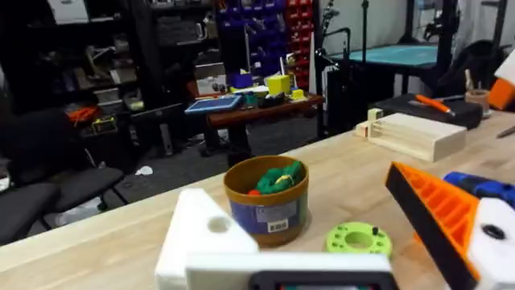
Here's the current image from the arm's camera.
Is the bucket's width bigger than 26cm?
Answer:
nope
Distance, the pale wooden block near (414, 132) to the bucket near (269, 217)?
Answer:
45.7cm
